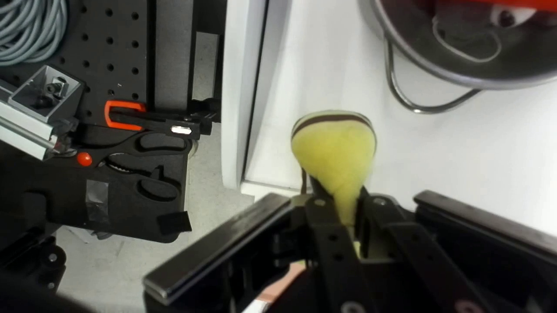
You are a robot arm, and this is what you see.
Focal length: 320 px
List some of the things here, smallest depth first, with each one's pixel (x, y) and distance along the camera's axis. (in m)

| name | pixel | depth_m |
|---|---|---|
| metal pot | [528, 57] | 0.150 |
| aluminum profile bracket | [37, 118] | 0.296 |
| gray coiled cable | [31, 31] | 0.300 |
| black pegboard | [108, 45] | 0.308 |
| black scissors | [85, 156] | 0.348 |

